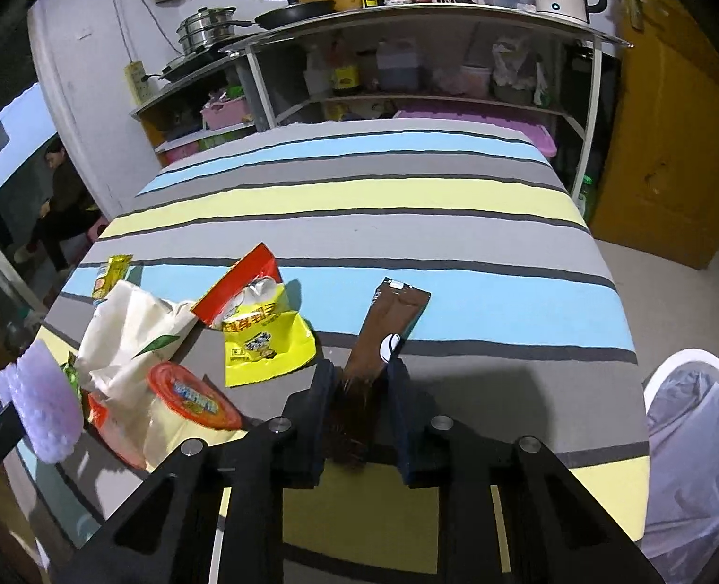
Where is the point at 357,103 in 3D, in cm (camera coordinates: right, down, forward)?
(-0.6, -77.9, 102.2)

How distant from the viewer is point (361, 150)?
27.5 cm

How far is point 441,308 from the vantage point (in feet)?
0.468

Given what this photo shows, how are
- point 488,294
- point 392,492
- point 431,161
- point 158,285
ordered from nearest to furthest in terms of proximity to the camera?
point 392,492 < point 488,294 < point 158,285 < point 431,161

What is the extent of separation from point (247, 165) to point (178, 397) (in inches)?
11.43

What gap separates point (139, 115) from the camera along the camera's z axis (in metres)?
0.870

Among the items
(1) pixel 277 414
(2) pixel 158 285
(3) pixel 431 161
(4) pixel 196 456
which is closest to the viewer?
(4) pixel 196 456

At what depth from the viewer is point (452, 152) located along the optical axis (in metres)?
0.249

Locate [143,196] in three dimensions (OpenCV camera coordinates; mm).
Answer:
(-345, -155, 352)

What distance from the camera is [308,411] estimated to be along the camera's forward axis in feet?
0.277

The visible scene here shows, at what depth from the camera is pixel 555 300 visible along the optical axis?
0.133 meters

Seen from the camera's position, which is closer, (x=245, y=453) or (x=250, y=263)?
(x=245, y=453)

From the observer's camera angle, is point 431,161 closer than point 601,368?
No

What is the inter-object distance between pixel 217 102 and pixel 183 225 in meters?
0.883

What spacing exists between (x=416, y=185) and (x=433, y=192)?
1.8 cm

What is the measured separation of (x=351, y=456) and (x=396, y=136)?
30.2cm

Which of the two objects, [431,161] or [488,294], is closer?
[488,294]

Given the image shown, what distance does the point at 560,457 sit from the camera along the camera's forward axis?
0.085 m

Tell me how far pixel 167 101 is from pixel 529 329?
61.95 inches

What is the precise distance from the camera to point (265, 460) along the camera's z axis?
6.1 cm

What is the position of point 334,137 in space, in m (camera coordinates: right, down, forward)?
(-0.029, -0.182, 0.309)

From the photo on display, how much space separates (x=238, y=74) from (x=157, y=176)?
586 millimetres

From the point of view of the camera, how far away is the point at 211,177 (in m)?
0.309
